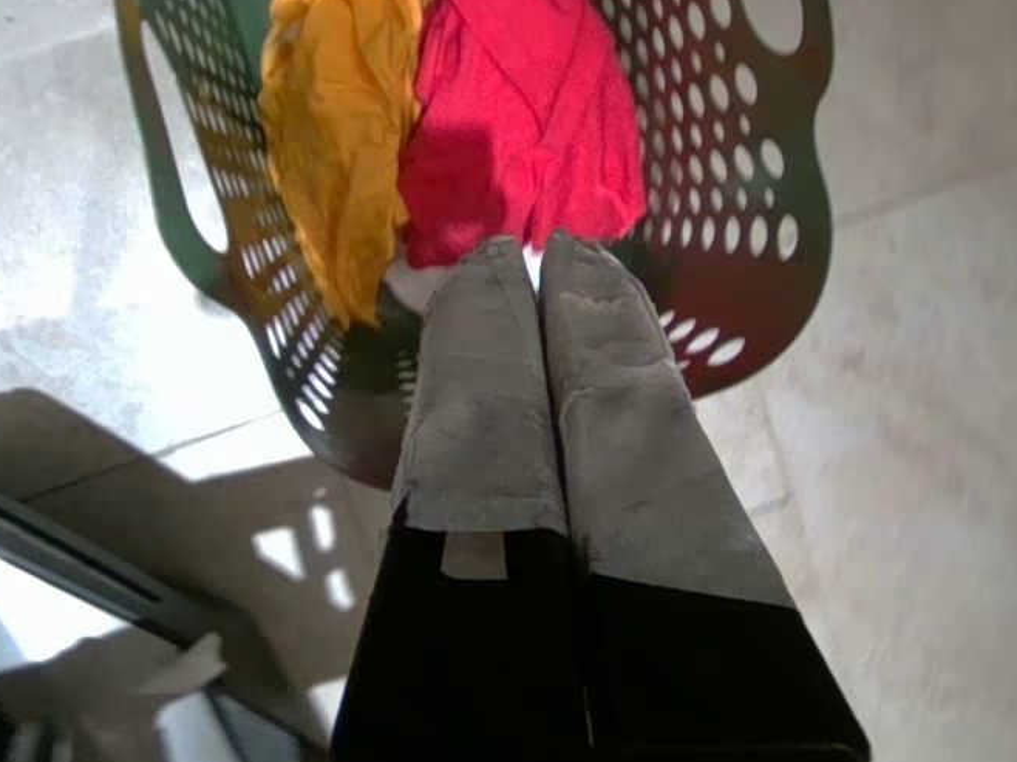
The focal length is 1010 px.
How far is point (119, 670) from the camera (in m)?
0.52
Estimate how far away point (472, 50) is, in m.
0.60
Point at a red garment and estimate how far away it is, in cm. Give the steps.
Pixel: (520, 161)
Opposite edges: (415, 84), (616, 61)
Size in the image = sqrt((616 - 415)^2 + (84 - 61)^2) = 202 px
Real size: about 12.6 cm
Distance from the camera = focal length * real size / size in the image = 1010 * 12.6 / 202 = 63.0 cm
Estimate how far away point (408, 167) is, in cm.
62.4
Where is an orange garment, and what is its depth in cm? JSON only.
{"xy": [342, 50], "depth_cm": 60.4}
